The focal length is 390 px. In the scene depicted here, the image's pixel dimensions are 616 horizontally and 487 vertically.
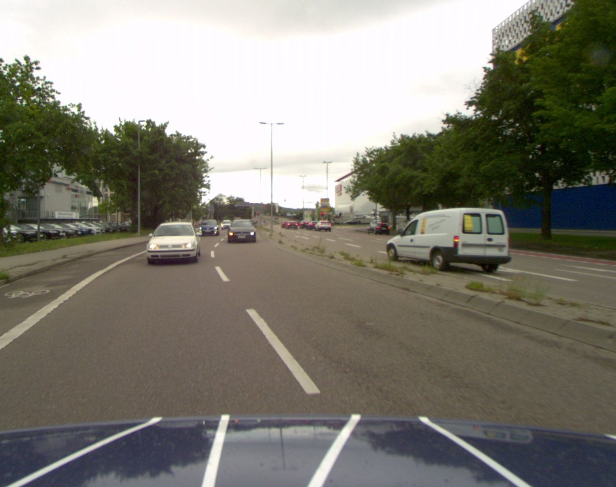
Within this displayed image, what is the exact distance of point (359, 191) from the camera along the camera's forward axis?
6507 centimetres

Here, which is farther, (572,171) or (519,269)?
(572,171)

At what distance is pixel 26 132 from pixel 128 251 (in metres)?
7.66

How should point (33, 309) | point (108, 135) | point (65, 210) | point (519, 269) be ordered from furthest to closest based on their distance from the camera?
point (65, 210), point (108, 135), point (519, 269), point (33, 309)

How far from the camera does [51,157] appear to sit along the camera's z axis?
16.8m

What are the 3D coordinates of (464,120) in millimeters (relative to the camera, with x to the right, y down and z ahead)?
(11854, -9886, 33729)

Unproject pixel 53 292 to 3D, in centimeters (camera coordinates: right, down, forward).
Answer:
(-609, 120, 822)

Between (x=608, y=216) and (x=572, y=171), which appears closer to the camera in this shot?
(x=572, y=171)

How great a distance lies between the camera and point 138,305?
709cm

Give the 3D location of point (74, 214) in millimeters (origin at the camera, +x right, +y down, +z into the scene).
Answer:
(-37267, -4521, 54935)

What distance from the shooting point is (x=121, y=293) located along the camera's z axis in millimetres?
8228

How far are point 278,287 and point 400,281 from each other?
2633 millimetres

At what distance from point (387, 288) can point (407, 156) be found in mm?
44112

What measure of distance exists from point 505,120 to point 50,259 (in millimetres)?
30990

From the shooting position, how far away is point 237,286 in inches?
360

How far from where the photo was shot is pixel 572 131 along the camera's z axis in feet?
75.1

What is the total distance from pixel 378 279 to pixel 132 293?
222 inches

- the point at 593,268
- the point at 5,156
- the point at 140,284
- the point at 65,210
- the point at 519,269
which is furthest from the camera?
the point at 65,210

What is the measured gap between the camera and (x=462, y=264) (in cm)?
1081

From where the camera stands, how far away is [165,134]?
32381 mm

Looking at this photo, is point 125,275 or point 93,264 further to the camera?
point 93,264

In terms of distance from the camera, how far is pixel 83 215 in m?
58.5

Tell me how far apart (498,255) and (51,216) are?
57905 mm
